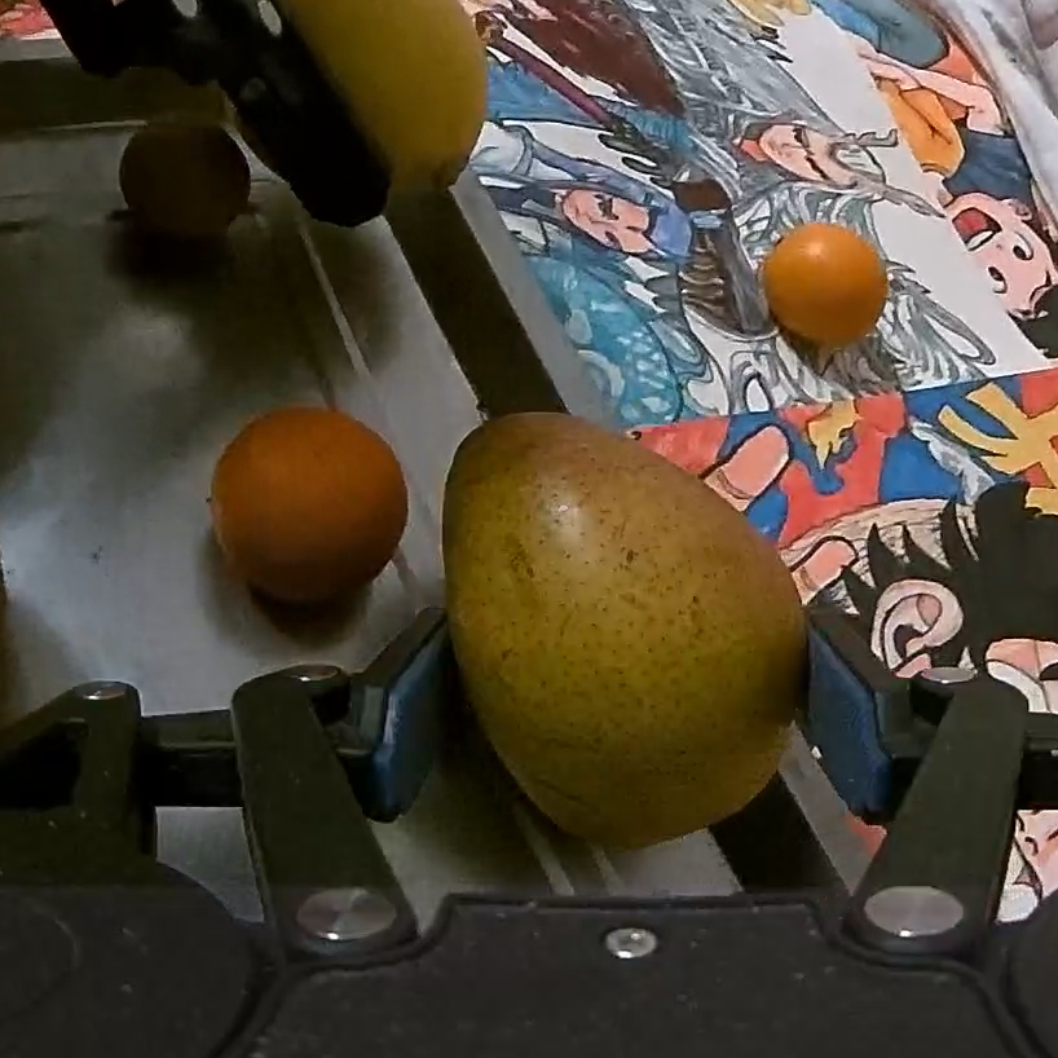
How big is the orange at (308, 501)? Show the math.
True size ≈ 3.3 cm
Edge pixels: (308, 408), (308, 603)
Size in pixels = 603 - 408 = 195 px
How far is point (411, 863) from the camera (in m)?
0.14
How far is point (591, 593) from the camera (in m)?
0.12
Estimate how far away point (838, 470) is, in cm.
24.5
